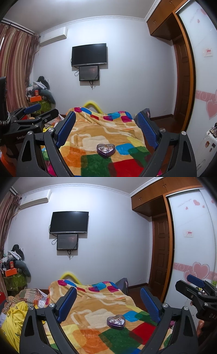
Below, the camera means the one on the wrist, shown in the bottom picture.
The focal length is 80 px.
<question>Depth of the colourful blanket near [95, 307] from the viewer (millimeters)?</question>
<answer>Approximately 490 mm</answer>
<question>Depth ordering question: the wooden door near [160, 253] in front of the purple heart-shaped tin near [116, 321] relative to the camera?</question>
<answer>No</answer>
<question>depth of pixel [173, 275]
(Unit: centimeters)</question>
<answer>Approximately 96.3 cm</answer>
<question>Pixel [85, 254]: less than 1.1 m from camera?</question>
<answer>No</answer>
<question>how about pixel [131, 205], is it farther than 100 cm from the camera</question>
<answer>Yes</answer>
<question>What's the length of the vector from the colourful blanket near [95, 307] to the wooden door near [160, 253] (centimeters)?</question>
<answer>Approximately 197.5 cm</answer>
